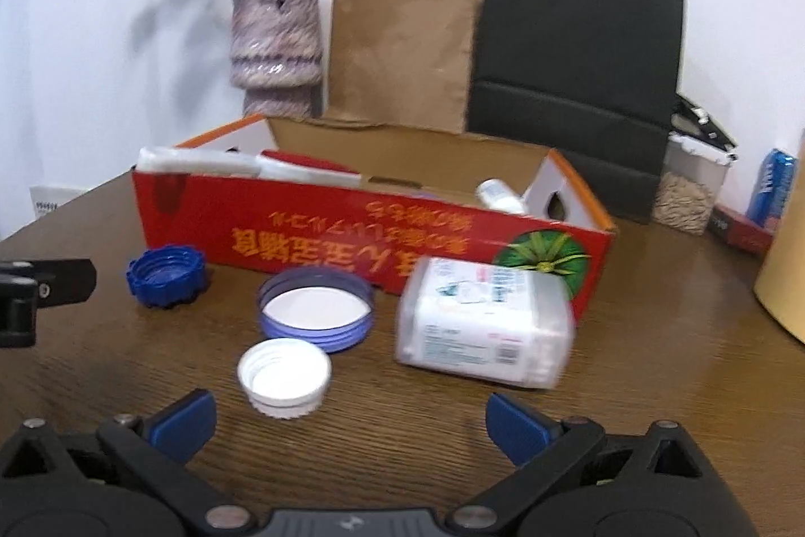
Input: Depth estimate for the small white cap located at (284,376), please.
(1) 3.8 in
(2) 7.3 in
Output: 2
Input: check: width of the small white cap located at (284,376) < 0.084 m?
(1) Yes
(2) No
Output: 1
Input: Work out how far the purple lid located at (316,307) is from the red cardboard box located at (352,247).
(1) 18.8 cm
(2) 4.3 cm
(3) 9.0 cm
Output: 2
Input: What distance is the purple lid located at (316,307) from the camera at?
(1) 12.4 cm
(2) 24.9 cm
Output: 2
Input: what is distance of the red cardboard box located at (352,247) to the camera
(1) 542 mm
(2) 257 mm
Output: 2
